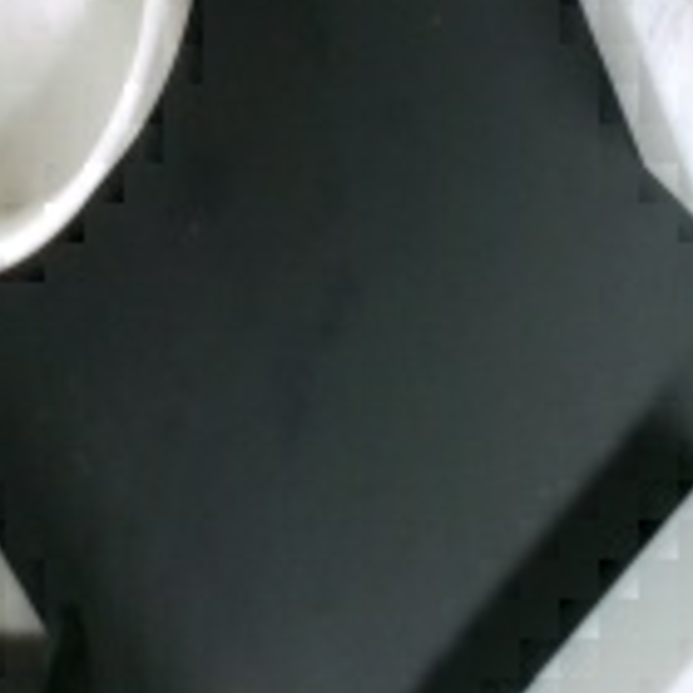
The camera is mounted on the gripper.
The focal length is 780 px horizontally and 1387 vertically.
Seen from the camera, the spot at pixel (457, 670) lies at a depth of 0.214 meters.
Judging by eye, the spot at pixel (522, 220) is 0.191 meters from the camera.
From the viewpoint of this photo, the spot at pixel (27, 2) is 0.170 meters away.
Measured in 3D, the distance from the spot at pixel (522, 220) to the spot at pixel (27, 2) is 0.117 meters.
